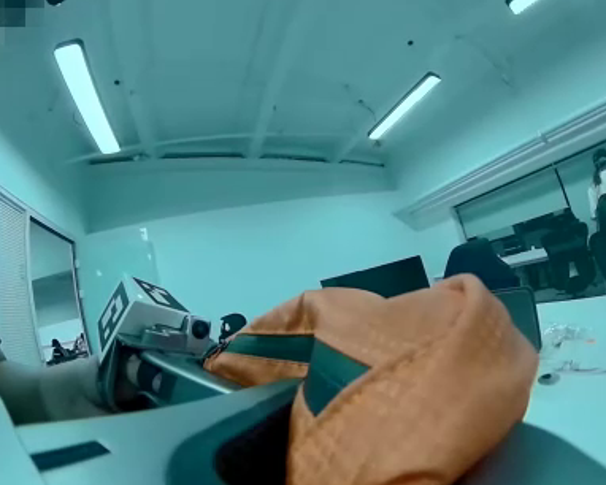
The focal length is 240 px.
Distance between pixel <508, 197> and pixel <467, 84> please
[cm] Approx. 176 cm.
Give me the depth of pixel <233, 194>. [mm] Approx. 3189 mm.
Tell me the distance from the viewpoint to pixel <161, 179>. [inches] Approx. 115 in.
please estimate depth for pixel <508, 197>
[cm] Approx. 284 cm.
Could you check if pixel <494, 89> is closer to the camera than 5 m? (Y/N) Y.
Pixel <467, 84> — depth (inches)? Approx. 103 in.
